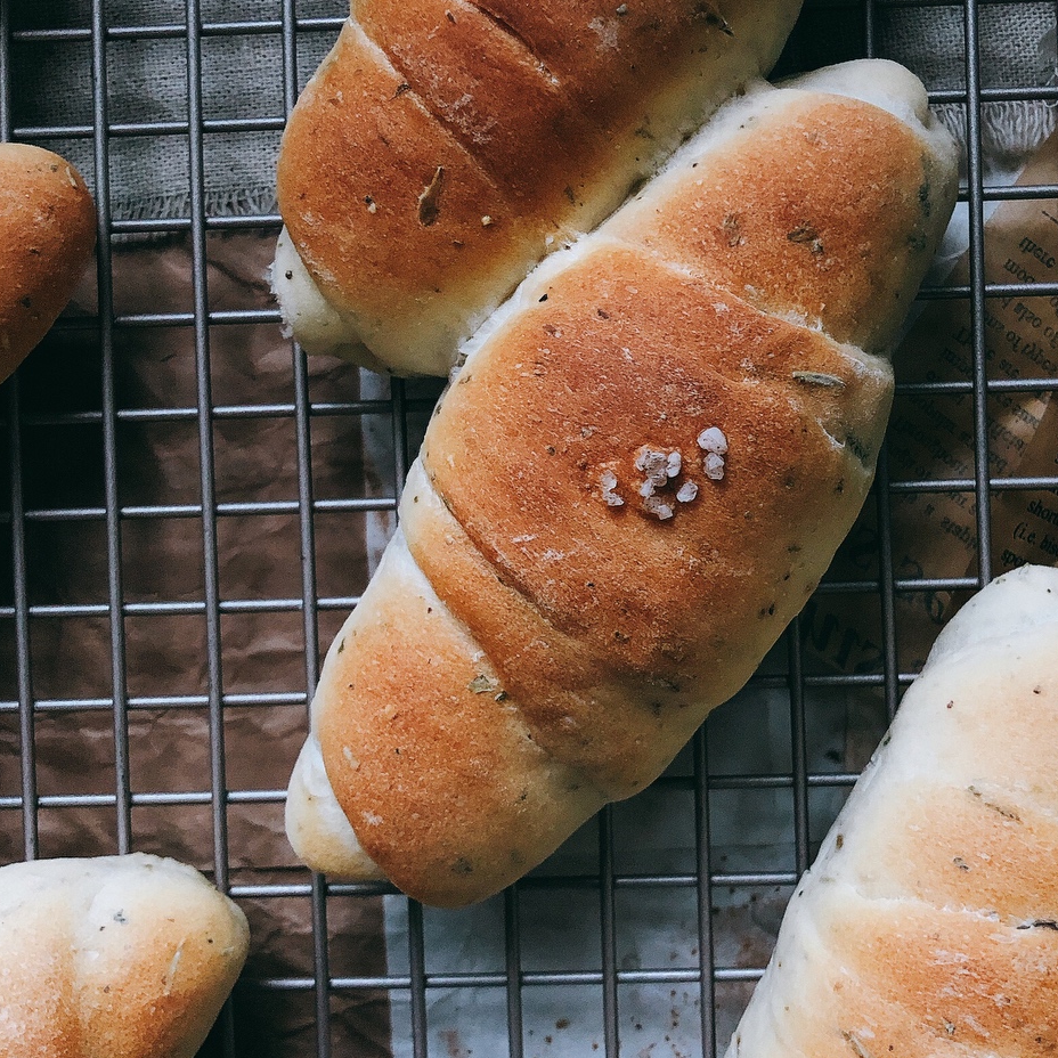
Prompt: Can you estimate how long the crusty bread roll near (603, 529) is? Measure in mm.
Response: 130

Prompt: In this picture, how far from the camera is the crusty bread roll near (603, 529)? Measure in mm.
Response: 269

Prompt: How far should the jaws open to grab the crusty bread roll near (603, 529)? Measure in mm.
Response: 55

